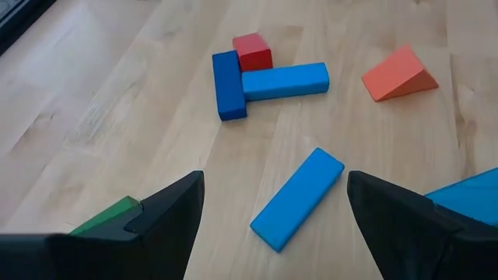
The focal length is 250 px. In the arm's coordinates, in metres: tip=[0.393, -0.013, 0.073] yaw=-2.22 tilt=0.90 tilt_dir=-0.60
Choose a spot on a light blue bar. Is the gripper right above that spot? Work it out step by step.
Light blue bar: pixel (298, 199)
Going straight down, the gripper lands at: (272, 223)
Error right in the image ≈ 0.019 m
Error up in the image ≈ 0.015 m
Image right, in the arm's axes = (cos(yaw), sin(yaw)) = (cos(-2.22), sin(-2.22)) = (-0.605, -0.797)
Image up, in the arm's axes = (-sin(yaw), cos(yaw)) = (0.797, -0.605)
Move = error right × image right + error up × image up = 0.019 × (-0.605, -0.797) + 0.015 × (0.797, -0.605) = (0.000, -0.024) m
Goal = tip + move = (0.393, -0.013) + (0.000, -0.024) = (0.393, -0.037) m
Length of the move = √(0.000² + (-0.024)²) = 0.024 m
Lined up (within 0.02 m)? 0.024 ≥ 0.02, so no
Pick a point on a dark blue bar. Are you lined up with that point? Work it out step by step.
Dark blue bar: pixel (228, 85)
Going straight down, the gripper lands at: (272, 223)
Error right in the image ≈ -0.033 m
Error up in the image ≈ 0.120 m
Image right, in the arm's axes = (cos(yaw), sin(yaw)) = (cos(-2.22), sin(-2.22)) = (-0.605, -0.797)
Image up, in the arm's axes = (-sin(yaw), cos(yaw)) = (0.797, -0.605)
Move = error right × image right + error up × image up = -0.033 × (-0.605, -0.797) + 0.120 × (0.797, -0.605) = (0.116, -0.046) m
Goal = tip + move = (0.393, -0.013) + (0.116, -0.046) = (0.509, -0.059) m
Length of the move = √(0.116² + (-0.046)²) = 0.125 m
Lined up (within 0.02 m)? 0.125 ≥ 0.02, so no
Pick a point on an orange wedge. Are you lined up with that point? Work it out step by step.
Orange wedge: pixel (398, 73)
Going straight down, the gripper lands at: (272, 223)
Error right in the image ≈ 0.110 m
Error up in the image ≈ 0.116 m
Image right, in the arm's axes = (cos(yaw), sin(yaw)) = (cos(-2.22), sin(-2.22)) = (-0.605, -0.797)
Image up, in the arm's axes = (-sin(yaw), cos(yaw)) = (0.797, -0.605)
Move = error right × image right + error up × image up = 0.110 × (-0.605, -0.797) + 0.116 × (0.797, -0.605) = (0.026, -0.158) m
Goal = tip + move = (0.393, -0.013) + (0.026, -0.158) = (0.419, -0.171) m
Length of the move = √(0.026² + (-0.158)²) = 0.160 m
Lined up (within 0.02 m)? 0.160 ≥ 0.02, so no
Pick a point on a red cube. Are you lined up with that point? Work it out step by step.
Red cube: pixel (253, 51)
Going straight down, the gripper lands at: (272, 223)
Error right in the image ≈ -0.010 m
Error up in the image ≈ 0.148 m
Image right, in the arm's axes = (cos(yaw), sin(yaw)) = (cos(-2.22), sin(-2.22)) = (-0.605, -0.797)
Image up, in the arm's axes = (-sin(yaw), cos(yaw)) = (0.797, -0.605)
Move = error right × image right + error up × image up = -0.010 × (-0.605, -0.797) + 0.148 × (0.797, -0.605) = (0.124, -0.082) m
Goal = tip + move = (0.393, -0.013) + (0.124, -0.082) = (0.517, -0.095) m
Length of the move = √(0.124² + (-0.082)²) = 0.149 m
Lined up (within 0.02 m)? 0.149 ≥ 0.02, so no
